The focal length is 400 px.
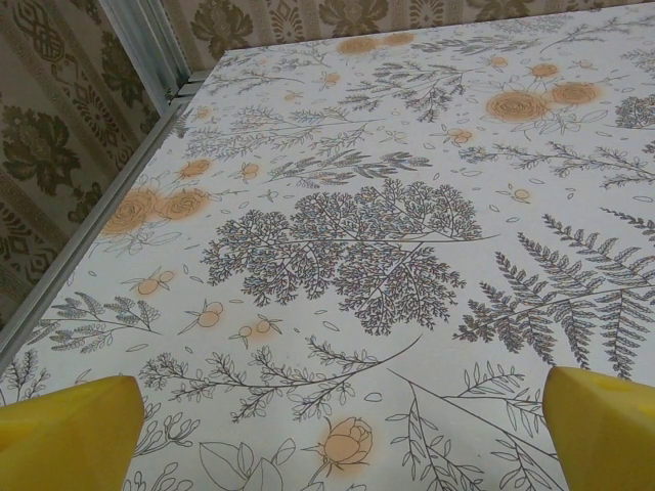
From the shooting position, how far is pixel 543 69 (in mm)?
307

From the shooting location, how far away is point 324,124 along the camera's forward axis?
0.306 meters

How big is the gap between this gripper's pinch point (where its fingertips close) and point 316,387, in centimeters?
8.0

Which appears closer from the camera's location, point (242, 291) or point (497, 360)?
point (497, 360)

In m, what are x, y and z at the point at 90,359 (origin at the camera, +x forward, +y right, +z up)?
(0.197, -0.120, -0.057)

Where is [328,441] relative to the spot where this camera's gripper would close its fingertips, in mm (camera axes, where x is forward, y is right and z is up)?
(60, -3, -42)

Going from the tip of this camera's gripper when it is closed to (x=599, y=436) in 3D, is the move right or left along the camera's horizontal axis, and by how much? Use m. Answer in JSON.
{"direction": "right", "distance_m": 0.048}

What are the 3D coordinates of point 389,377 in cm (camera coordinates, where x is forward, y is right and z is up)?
(16.7, 2.4, -5.5)

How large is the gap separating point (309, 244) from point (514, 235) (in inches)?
4.27

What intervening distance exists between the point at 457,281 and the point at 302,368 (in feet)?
0.277

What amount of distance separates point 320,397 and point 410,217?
11.1 centimetres

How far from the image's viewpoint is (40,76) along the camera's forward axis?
1.047 feet

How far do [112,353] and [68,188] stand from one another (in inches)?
8.47

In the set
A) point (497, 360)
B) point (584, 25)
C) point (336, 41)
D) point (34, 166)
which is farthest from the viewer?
point (336, 41)

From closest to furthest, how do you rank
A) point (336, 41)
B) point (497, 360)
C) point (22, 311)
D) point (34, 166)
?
point (497, 360) < point (22, 311) < point (34, 166) < point (336, 41)

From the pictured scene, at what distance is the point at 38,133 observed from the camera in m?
0.317

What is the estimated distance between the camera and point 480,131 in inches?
10.55

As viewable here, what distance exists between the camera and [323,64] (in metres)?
0.374

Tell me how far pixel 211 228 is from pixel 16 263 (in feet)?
0.571

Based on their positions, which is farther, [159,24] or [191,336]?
[159,24]

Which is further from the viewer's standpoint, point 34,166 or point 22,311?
point 34,166

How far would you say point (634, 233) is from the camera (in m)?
0.194

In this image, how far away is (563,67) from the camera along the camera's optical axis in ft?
1.000

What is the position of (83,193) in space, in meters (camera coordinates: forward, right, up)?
(0.359, -0.225, 0.048)

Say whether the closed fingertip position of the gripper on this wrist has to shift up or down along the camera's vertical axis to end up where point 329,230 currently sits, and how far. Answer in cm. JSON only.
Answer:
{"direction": "up", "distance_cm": 4.3}

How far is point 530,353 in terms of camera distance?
0.164m

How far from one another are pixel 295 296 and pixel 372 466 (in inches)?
3.41
